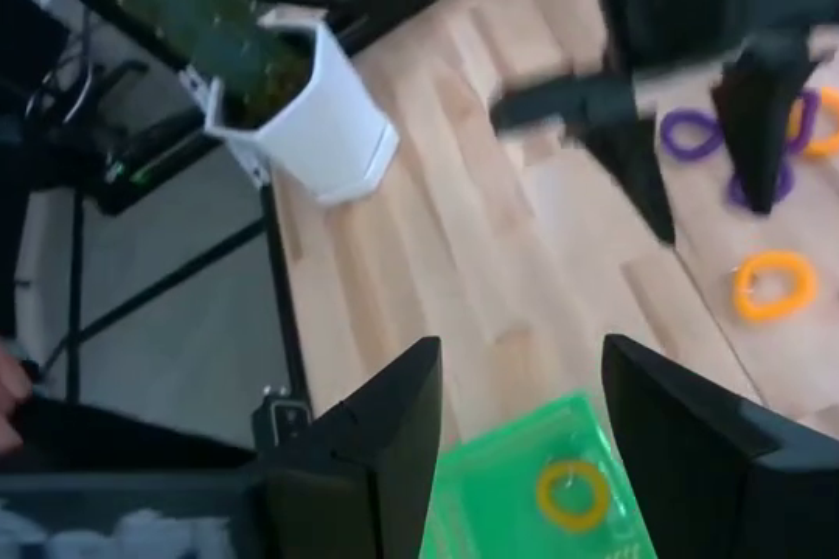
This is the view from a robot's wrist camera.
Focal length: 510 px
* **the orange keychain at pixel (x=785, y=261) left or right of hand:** Right
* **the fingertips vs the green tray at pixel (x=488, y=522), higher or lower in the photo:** Higher
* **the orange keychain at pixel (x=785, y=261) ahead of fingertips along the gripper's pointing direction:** 25.5 cm
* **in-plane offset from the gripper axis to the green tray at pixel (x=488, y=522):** Left 0.7 cm, then down 26.1 cm
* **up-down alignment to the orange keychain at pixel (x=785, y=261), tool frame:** Down 6.3 cm
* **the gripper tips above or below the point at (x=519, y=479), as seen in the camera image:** Above
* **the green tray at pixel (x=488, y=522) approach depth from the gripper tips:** 20.4 cm
